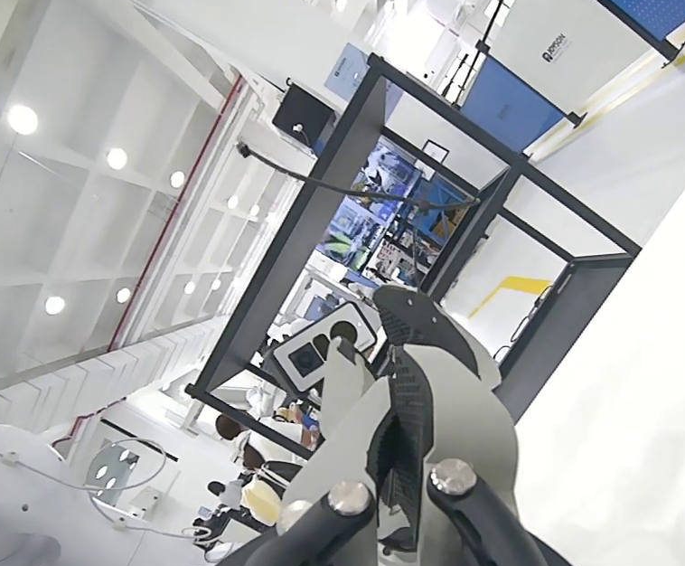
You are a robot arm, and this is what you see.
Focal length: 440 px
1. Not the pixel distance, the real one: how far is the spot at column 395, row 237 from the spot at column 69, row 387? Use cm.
Approximately 351.0 cm
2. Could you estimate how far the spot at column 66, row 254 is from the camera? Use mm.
Approximately 4121 mm
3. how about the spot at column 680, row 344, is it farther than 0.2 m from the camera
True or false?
True
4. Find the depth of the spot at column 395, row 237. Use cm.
Approximately 483.2 cm
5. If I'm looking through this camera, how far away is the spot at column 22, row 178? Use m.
Approximately 3.384 m
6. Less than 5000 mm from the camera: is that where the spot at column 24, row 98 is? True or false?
True
